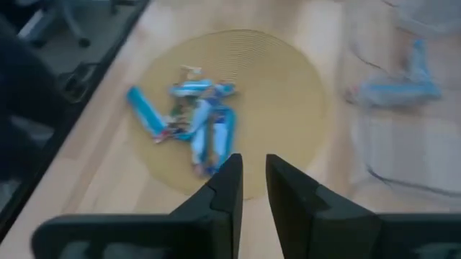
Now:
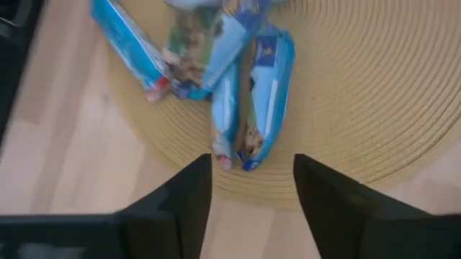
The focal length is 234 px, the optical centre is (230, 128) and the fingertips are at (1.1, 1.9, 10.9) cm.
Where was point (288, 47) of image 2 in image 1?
[232, 115]
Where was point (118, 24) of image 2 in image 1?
[142, 103]
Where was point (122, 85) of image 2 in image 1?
[138, 135]
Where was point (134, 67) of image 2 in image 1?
[149, 125]
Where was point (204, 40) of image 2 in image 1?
[190, 110]
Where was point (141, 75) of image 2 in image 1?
[152, 129]
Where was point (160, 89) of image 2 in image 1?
[163, 136]
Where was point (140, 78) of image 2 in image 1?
[151, 131]
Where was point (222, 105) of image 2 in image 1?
[198, 141]
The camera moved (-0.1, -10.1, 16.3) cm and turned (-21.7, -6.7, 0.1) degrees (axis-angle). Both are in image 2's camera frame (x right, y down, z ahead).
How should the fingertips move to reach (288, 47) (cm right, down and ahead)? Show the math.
In image 1: (232, 115)
Lens distortion: small
With the camera's turn undone = (232, 115) rotated by (21.7, 6.7, -0.1) degrees = (261, 19)
Parallax in y = 19 - 47 = -28 px
Pixels from centre = 19 - 128 = -109 px
Depth = (focal length × move down - pixels from centre × move ahead) / parallax = (234 × (-10.1) - (-109) × 16.3) / (-28) = (-2363.4 - (-1776.7)) / (-28) = -586.7 / (-28) = 21.0 cm
Right of the camera ≈ 5.3 cm
Down from the camera ≈ -7.4 cm
From the fingertips = (right, down, depth) - fingertips = (5.3, -7.4, 21.0) - (1.1, 1.9, 10.9) = (4.2, -9.3, 10.1) cm
Would closing now pinch that exact spot? no
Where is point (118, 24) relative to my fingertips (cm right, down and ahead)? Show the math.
In image 1: (142, 103)
Lens distortion: small
With the camera's turn undone = (142, 103) rotated by (21.7, 6.7, -0.1) degrees = (164, 8)
Parallax in x = 164 - 118 = 46 px
Pixels from centre = 164 - 230 = -66 px
Depth = (focal length × move right - pixels from centre × move ahead) / parallax = (234 × (-0.1) - (-66) × 16.3) / 46 = (-23.4 - (-1075.8)) / 46 = 1052.4 / 46 = 22.9 cm
Right of the camera ≈ -11.1 cm
Down from the camera ≈ -10.4 cm
From the fingertips = (right, down, depth) - fingertips = (-11.1, -10.4, 22.9) - (1.1, 1.9, 10.9) = (-12.2, -12.3, 12.0) cm
Would closing now pinch that exact spot? no
